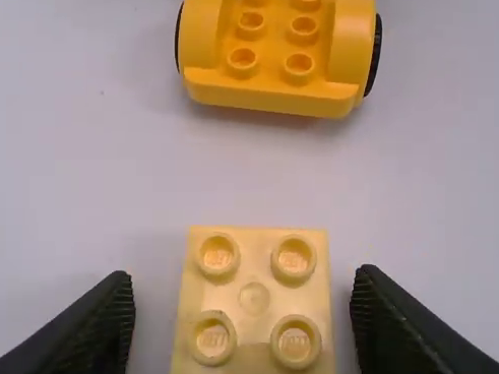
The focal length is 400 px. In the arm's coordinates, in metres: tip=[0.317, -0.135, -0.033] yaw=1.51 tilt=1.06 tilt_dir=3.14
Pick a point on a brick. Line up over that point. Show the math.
Brick: pixel (254, 305)
Going straight down, the gripper lands at: (244, 291)
Error right in the picture ≈ 0.002 m
Error up in the picture ≈ -0.006 m
Picture right, in the arm's axes = (cos(yaw), sin(yaw)) = (cos(1.51), sin(1.51)) = (0.061, 0.998)
Picture up, in the arm's axes = (-sin(yaw), cos(yaw)) = (-0.998, 0.061)
Move = error right * picture right + error up * picture up = 0.002 * (0.061, 0.998) + (-0.006) * (-0.998, 0.061) = (0.006, 0.002) m
Target = tip + move = (0.317, -0.135) + (0.006, 0.002) = (0.323, -0.133) m
Length of the move = sqrt(0.006^2 + 0.002^2) = 0.006 m
Lined up before moving (within 0.02 m)? 0.006 < 0.02, so yes
